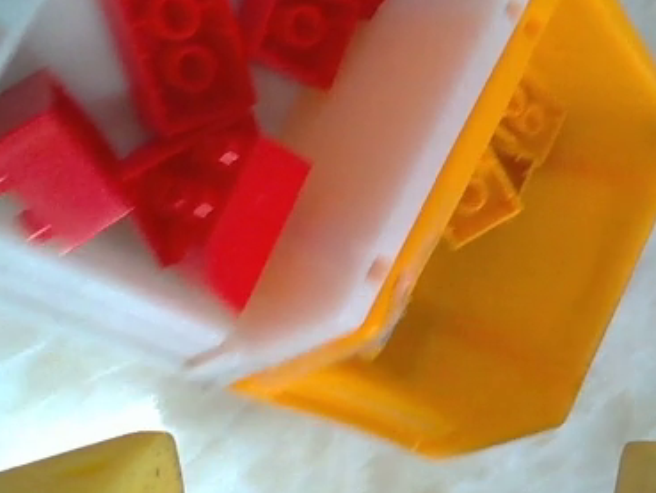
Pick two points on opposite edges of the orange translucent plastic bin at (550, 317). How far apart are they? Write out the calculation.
True span: about 17.9 cm
Edges: (377, 435), (652, 59)
Span in pixels = sqrt((652 - 377)^2 + (435 - 59)^2) = 466 px
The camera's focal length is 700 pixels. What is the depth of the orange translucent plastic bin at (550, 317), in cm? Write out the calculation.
Depth = focal length * true span / span in pixels = 700 * 17.9 / 466 = 26.9 cm
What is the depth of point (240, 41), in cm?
21.9
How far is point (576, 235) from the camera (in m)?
0.30
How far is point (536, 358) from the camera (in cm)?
28.7
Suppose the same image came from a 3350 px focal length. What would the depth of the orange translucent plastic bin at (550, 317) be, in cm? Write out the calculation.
Depth = focal length * true span / span in pixels = 3350 * 17.9 / 466 = 128.7 cm
